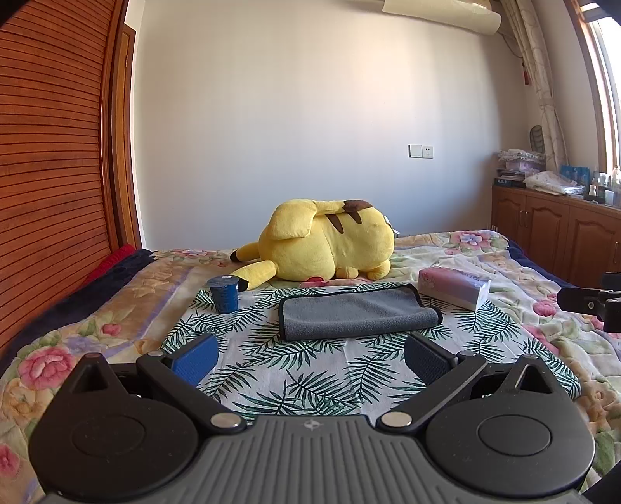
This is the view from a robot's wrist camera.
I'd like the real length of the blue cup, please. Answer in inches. 3.1 inches.
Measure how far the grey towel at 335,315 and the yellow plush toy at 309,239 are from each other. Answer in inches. 10.8 inches.
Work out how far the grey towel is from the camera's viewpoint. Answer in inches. 20.8 inches.
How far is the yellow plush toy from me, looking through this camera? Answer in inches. 29.3 inches.
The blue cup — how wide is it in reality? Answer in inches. 2.1 inches.
